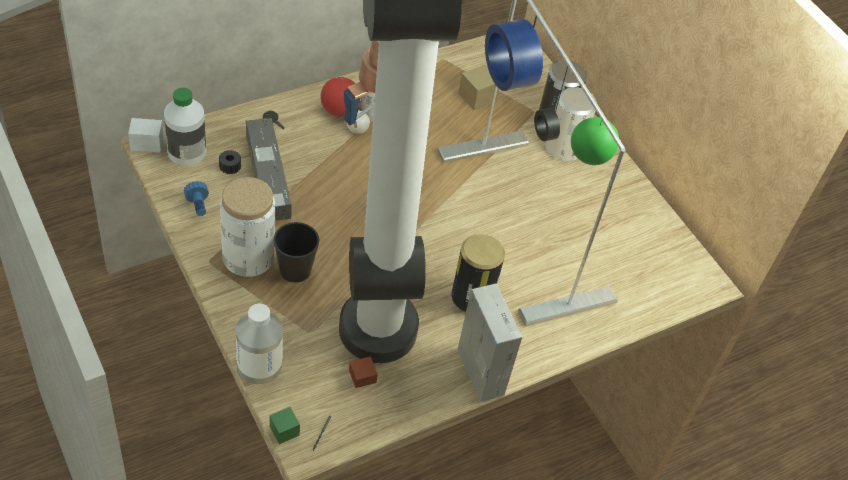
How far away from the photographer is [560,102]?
1.927 m

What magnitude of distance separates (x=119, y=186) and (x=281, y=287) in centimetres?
76.2

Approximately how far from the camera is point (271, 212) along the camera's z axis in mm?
1696

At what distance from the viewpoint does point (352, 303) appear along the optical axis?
1.729 m

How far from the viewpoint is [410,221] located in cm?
152.8

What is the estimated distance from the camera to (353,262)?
5.202ft

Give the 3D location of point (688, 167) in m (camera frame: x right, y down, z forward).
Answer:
(0.438, -0.120, 1.911)

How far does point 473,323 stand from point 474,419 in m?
0.851

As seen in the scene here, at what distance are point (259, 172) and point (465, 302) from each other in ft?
1.320

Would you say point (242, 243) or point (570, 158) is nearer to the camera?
point (242, 243)

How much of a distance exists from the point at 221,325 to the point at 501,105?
67.8cm

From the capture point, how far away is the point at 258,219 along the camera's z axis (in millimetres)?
1682

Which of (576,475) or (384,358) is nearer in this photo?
(384,358)

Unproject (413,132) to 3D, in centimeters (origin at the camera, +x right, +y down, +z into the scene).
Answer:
(-1.3, -13.2, 141.5)

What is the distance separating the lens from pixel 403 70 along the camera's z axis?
1.347 metres

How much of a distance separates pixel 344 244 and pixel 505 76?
1.207 ft

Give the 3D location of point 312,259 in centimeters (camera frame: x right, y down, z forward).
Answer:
(-16.9, 3.0, 175.0)

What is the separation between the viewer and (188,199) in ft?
6.075

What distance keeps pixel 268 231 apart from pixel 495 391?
0.410 m

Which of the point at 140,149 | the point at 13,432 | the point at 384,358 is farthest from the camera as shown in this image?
the point at 13,432

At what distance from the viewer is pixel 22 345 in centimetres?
244.7

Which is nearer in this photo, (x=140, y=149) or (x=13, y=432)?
(x=140, y=149)

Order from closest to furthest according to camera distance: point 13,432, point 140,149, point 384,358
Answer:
point 384,358
point 140,149
point 13,432
